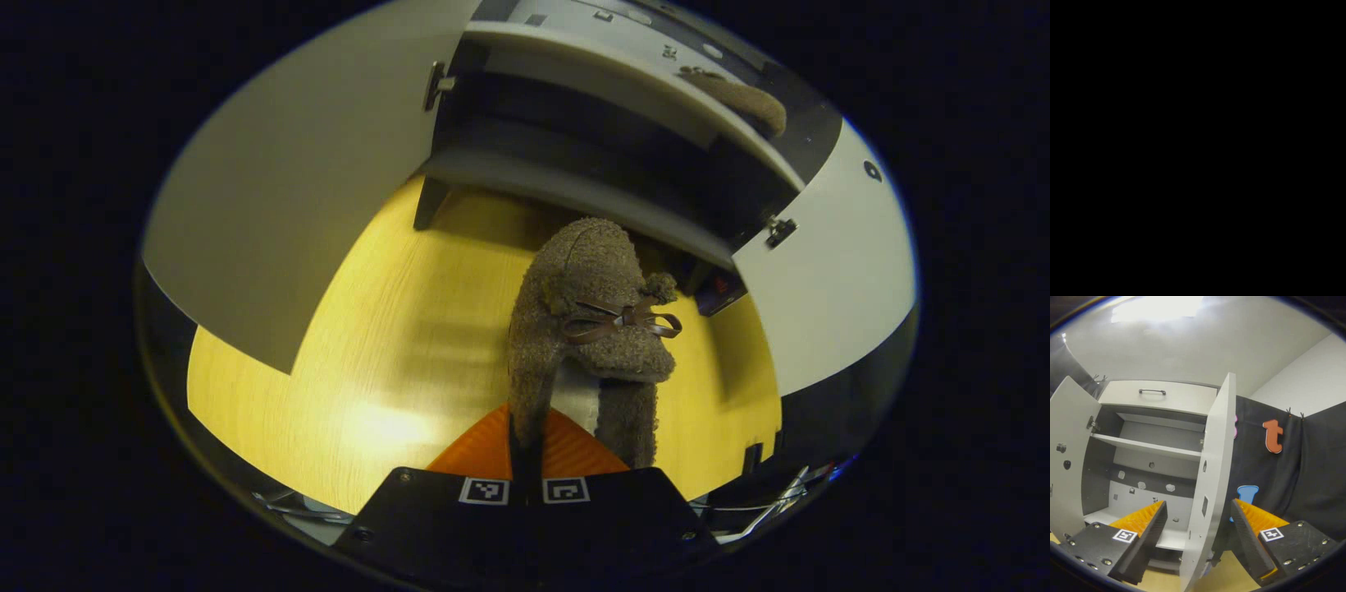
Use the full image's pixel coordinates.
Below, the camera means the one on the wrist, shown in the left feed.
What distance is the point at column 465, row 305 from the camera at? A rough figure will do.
~0.27 m
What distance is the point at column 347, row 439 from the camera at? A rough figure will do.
~0.16 m
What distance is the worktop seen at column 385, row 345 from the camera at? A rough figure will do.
~0.22 m
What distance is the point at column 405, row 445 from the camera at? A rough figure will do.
~0.18 m
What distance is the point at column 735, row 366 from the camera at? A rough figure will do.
~0.35 m
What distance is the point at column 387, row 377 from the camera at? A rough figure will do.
~0.20 m
